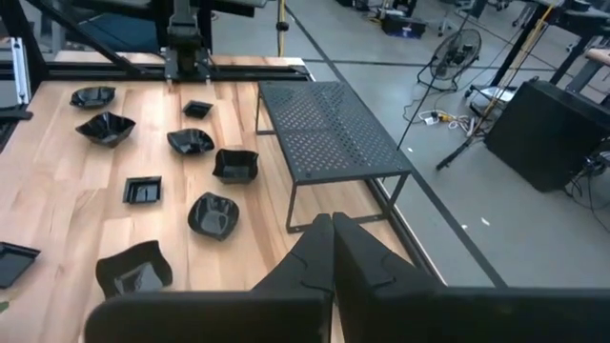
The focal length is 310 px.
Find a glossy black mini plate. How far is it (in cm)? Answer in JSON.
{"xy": [132, 272], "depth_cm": 45.5}
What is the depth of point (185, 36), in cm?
81.9
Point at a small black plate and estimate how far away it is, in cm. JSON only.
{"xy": [214, 210], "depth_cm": 55.3}
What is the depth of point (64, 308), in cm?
41.9
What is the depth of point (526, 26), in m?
2.782
